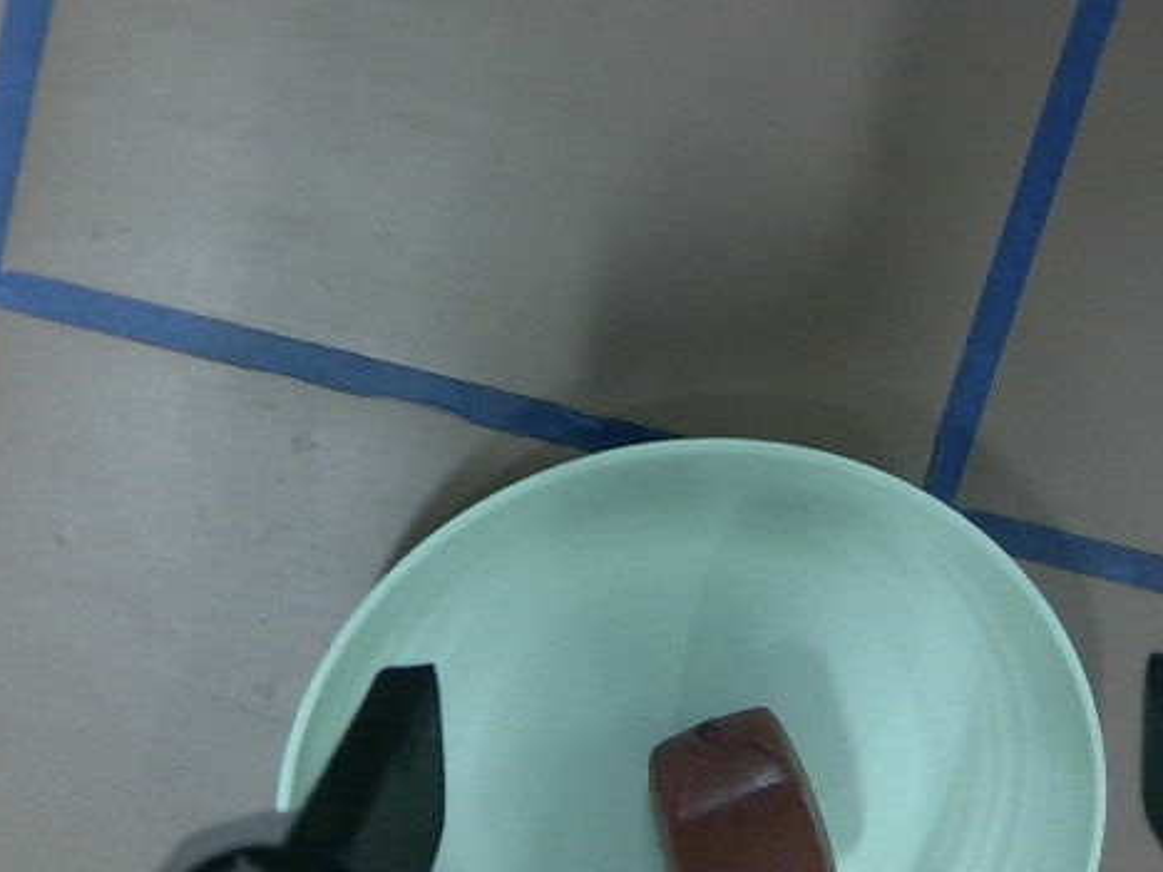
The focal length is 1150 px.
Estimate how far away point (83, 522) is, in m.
0.278
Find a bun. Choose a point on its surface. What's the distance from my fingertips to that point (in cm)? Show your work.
Where the fingertips would meet: at (784, 693), depth: about 16.0 cm
Bun: at (739, 806), depth: about 25.3 cm
Ahead = object depth - fingertip depth = 25.3 - 16.0 = 9.3 cm
Right of the fingertips: about -0.3 cm
Down from the fingertips: about 5.8 cm
Total distance = sqrt(ahead^2 + right^2 + down^2) = sqrt(9.3^2 + (-0.3)^2 + 5.8^2) = 11.0 cm
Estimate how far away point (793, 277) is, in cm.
28.3
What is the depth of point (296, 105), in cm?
26.7
